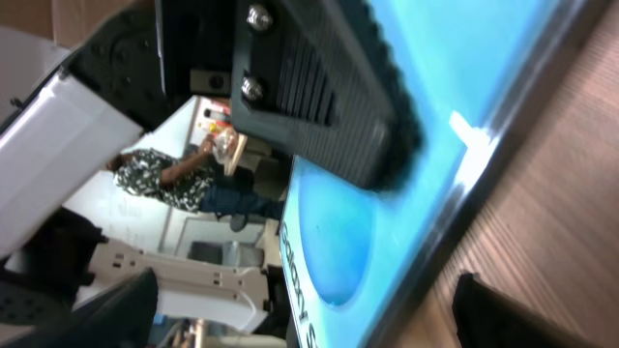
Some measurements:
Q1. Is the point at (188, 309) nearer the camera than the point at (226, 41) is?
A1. No.

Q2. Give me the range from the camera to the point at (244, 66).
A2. 92mm.

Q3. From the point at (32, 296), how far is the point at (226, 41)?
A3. 281mm.

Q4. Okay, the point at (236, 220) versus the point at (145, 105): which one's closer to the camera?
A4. The point at (145, 105).

